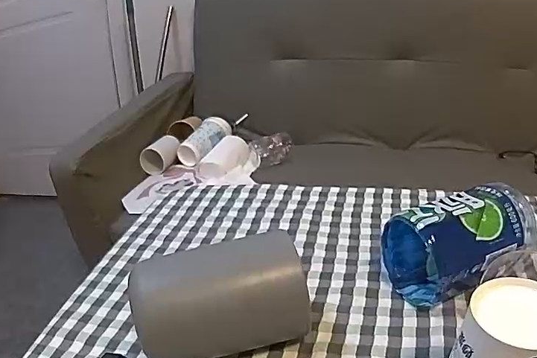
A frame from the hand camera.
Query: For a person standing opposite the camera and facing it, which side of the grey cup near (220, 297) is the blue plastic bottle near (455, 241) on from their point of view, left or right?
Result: left
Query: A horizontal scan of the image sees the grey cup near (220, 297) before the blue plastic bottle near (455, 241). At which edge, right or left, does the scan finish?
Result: right
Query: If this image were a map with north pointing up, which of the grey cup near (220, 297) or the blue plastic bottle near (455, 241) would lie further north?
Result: the blue plastic bottle
